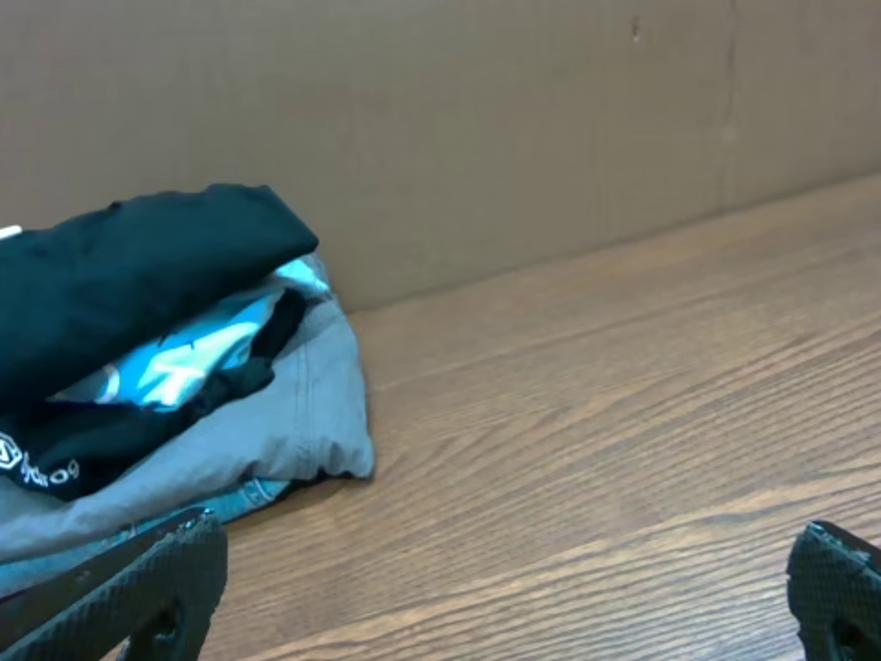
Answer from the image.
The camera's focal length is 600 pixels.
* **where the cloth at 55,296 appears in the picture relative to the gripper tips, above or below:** above
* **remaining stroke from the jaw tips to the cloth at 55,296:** 232 mm
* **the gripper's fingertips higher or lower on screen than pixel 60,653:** higher
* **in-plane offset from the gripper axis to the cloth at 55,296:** left: 253 mm and down: 54 mm
